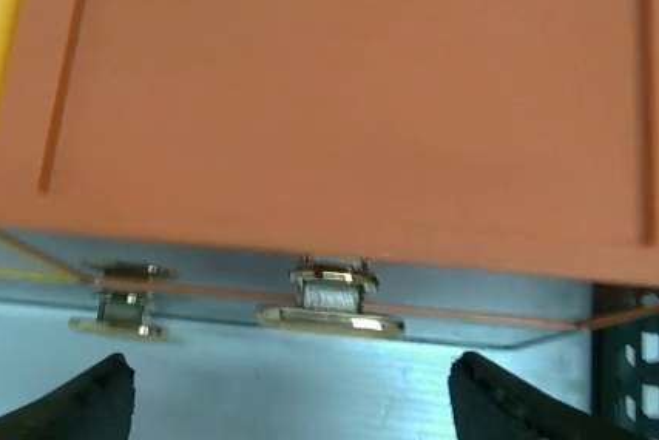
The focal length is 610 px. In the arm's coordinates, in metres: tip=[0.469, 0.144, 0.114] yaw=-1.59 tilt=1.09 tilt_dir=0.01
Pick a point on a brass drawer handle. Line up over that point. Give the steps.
Brass drawer handle: pixel (331, 297)
Where the gripper would land: (307, 394)
Offset right in the image ~ 0.011 m
Offset up in the image ~ 0.018 m
Image right, in the arm's axes = (cos(yaw), sin(yaw)) = (cos(-1.59), sin(-1.59)) = (-0.019, -1.000)
Image up, in the arm's axes = (-sin(yaw), cos(yaw)) = (1.000, -0.019)
Move = offset right * image right + offset up * image up = 0.011 * (-0.019, -1.000) + 0.018 * (1.000, -0.019) = (0.018, -0.011) m
Target = tip + move = (0.469, 0.144) + (0.018, -0.011) = (0.487, 0.133) m
Length of the move = sqrt(0.018**2 + (-0.011)**2) = 0.021 m
Lined up before the move (within 0.02 m)? 0.021 >= 0.02, so no
